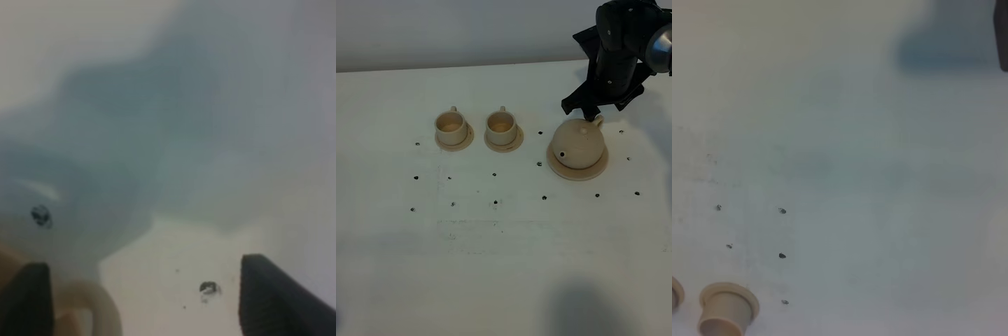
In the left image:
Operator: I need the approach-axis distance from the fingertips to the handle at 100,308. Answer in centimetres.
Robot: 3.0 centimetres
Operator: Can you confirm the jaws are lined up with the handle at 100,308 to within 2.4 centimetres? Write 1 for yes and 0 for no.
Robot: 0
